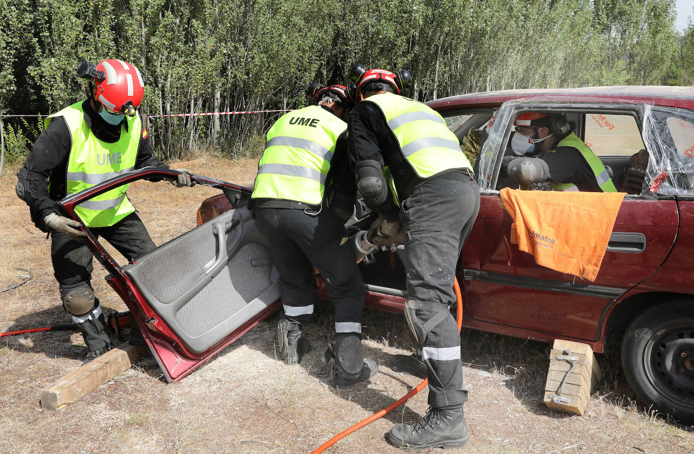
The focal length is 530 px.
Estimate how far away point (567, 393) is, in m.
2.711
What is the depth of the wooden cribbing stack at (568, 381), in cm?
272.9
